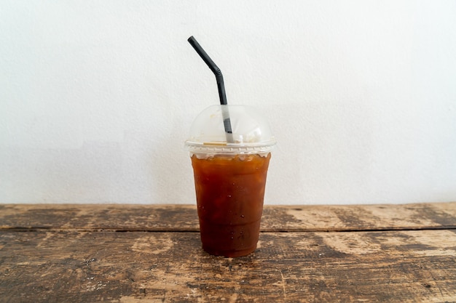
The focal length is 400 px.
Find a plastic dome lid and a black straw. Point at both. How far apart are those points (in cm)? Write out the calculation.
Plastic dome lid: at (240, 127), depth ≈ 42.7 cm
Black straw: at (218, 86), depth ≈ 43.5 cm
Gap in the image plane ≈ 5.2 cm
Depth gap = 43.5 − 42.7 = 0.8 cm
Straight-line distance = √(gap in the image plane² + depth gap²) = √(5.2² + 0.8²) = 5.3 cm
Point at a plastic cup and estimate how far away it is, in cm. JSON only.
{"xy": [230, 177], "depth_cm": 41.9}
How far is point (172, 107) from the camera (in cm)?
60.0
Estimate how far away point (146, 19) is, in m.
0.585
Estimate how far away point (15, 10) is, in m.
0.582
